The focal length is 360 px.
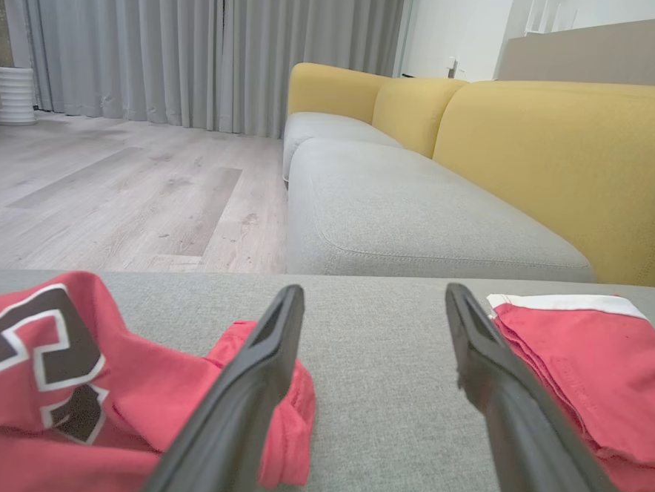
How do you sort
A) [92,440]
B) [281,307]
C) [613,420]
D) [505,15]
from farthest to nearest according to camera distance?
1. [505,15]
2. [613,420]
3. [92,440]
4. [281,307]

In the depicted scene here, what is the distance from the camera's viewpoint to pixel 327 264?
57.5 cm

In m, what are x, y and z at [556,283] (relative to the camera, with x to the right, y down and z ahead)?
(0.302, 0.048, 0.443)

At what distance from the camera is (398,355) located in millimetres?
260

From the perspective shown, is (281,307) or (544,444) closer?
(544,444)

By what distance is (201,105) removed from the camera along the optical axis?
3383mm

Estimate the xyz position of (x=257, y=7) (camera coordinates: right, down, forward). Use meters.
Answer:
(-0.565, -1.957, 3.141)

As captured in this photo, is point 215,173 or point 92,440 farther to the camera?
point 215,173

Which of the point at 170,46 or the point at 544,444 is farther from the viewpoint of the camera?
the point at 170,46

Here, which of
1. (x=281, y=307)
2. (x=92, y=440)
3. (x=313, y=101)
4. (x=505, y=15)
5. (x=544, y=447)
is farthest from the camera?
(x=313, y=101)

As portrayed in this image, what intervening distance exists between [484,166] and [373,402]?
1.122 metres

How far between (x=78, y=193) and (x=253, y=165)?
1018 mm

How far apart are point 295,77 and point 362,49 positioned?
1.057 meters

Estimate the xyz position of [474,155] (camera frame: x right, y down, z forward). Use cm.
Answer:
(51.2, -31.6, 122.9)

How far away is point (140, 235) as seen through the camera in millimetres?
1296

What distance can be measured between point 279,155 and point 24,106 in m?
1.665

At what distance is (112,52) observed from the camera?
316.1cm

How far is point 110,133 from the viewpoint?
2.772 meters

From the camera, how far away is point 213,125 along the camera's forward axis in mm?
3450

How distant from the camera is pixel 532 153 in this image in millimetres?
930

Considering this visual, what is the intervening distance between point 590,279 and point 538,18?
4.947ft

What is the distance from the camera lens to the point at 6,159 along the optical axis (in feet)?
6.205

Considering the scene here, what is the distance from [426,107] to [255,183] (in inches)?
37.60
